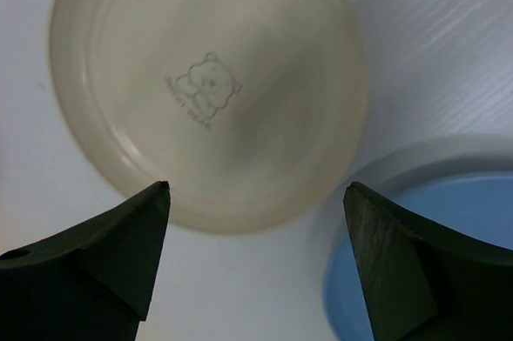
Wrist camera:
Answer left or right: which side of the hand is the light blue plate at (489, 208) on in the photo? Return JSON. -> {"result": "right"}
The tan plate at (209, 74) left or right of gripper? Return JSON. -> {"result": "left"}
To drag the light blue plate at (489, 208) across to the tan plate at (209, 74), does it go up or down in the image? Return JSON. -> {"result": "up"}
